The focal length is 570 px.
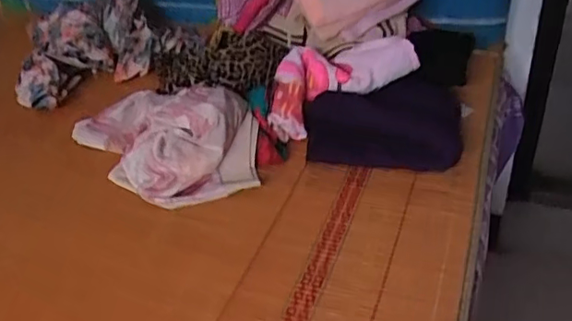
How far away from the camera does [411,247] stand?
2.277 feet

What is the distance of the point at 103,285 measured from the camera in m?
0.656

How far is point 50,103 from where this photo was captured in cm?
99.6

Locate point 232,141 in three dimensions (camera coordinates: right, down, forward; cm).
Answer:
(-7.4, -2.6, 77.7)

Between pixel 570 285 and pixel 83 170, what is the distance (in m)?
1.257

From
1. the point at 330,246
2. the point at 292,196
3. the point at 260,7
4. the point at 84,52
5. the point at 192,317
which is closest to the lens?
the point at 192,317

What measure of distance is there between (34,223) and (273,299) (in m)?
0.353

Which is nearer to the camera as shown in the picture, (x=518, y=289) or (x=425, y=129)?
(x=425, y=129)

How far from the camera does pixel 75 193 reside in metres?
0.805

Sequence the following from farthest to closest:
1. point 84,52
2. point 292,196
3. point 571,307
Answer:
point 571,307 → point 84,52 → point 292,196

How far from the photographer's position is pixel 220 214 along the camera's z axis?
0.735 m

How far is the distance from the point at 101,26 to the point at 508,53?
2.725ft

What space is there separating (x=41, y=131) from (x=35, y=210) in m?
0.213

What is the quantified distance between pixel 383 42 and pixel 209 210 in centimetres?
35.7

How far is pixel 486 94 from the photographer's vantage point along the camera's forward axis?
1.003 metres

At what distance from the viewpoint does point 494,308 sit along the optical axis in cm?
150.3

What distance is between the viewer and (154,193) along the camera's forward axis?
765 millimetres

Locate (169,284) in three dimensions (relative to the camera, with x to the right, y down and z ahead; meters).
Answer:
(-0.133, 0.142, 0.646)

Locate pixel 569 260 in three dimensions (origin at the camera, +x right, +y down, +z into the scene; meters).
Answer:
(0.742, 0.262, 1.479)

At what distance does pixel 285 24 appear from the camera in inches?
36.66

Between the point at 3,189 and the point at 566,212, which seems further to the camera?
the point at 566,212

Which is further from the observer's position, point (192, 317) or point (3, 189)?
point (3, 189)

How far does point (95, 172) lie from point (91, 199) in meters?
0.065
